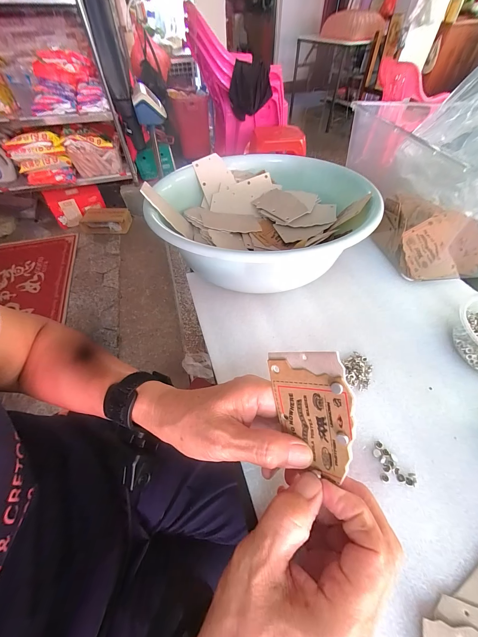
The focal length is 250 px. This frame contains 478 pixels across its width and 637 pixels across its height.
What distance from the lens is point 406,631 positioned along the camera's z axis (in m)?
0.161

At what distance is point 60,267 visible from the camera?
1.598 metres

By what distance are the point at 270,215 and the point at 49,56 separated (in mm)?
2114

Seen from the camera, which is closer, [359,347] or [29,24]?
[359,347]

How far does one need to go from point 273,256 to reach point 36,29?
2627 millimetres

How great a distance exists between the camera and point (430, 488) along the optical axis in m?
0.209

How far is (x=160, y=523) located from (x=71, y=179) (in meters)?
2.011

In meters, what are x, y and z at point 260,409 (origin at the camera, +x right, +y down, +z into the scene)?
(0.016, 0.067, 0.184)

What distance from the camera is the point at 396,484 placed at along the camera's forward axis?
0.209 metres

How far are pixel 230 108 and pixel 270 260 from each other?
2043mm

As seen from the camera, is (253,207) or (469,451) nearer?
(469,451)

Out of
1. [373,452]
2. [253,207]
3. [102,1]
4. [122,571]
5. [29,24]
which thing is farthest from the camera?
[29,24]

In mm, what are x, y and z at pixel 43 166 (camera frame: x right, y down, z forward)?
(-1207, -938, 1548)

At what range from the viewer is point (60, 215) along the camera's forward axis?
5.863ft

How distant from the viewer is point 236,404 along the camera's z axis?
182 millimetres

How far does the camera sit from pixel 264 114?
1.696 metres

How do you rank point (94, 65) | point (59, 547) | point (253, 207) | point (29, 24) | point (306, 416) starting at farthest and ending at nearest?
point (29, 24) > point (94, 65) > point (253, 207) > point (59, 547) > point (306, 416)

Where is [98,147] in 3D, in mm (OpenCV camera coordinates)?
(-886, -1080, 1588)

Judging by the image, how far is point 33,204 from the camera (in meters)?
2.065

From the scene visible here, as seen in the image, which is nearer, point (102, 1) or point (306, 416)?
point (306, 416)

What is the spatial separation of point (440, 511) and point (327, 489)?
0.124 meters

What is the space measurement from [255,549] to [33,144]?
211.4 centimetres

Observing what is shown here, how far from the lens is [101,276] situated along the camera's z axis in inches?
58.87
